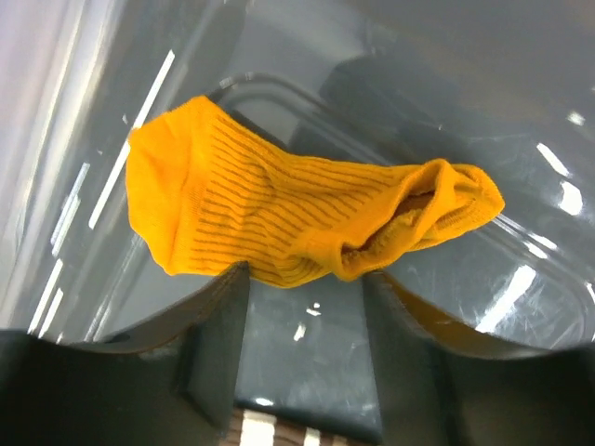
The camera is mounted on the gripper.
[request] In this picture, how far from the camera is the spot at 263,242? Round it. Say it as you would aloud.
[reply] fourteen centimetres
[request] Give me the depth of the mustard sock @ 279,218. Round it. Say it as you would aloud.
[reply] fourteen centimetres
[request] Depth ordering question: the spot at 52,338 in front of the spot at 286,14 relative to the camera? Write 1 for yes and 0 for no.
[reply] 0
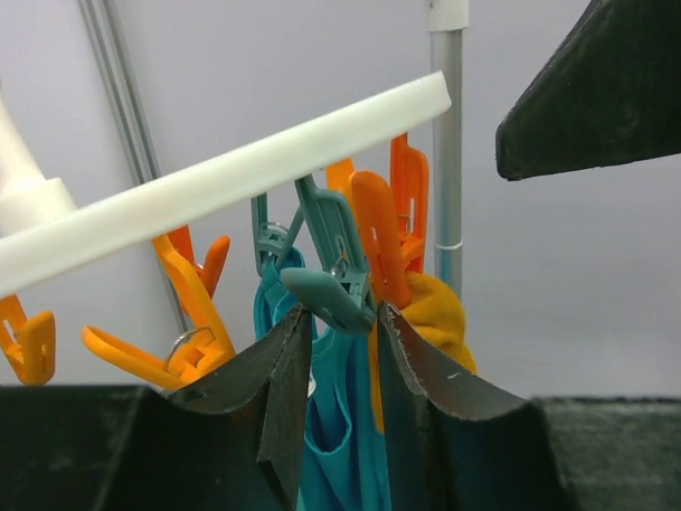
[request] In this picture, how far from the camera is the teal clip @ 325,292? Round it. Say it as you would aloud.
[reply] thirteen centimetres
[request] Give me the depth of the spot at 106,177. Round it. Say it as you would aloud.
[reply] sixty-four centimetres
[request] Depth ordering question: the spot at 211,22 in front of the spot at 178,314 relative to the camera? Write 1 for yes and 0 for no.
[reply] 1
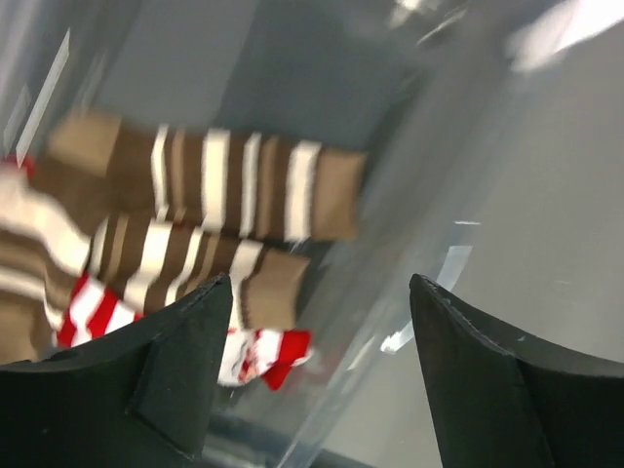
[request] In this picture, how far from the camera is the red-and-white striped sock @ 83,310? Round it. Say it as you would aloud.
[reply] twenty-five centimetres
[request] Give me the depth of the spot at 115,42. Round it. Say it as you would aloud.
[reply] twenty-seven centimetres
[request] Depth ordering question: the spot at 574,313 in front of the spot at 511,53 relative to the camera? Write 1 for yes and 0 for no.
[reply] 0
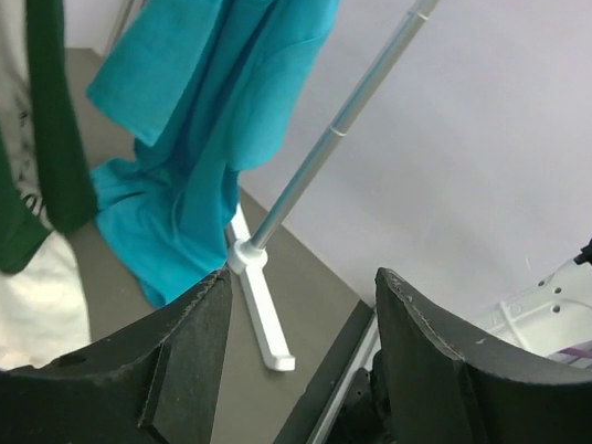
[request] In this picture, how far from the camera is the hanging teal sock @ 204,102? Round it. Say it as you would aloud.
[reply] forty-five centimetres
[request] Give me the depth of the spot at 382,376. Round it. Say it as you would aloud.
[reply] forty-eight centimetres
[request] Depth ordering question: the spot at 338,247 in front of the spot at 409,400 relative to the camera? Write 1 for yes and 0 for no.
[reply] 0
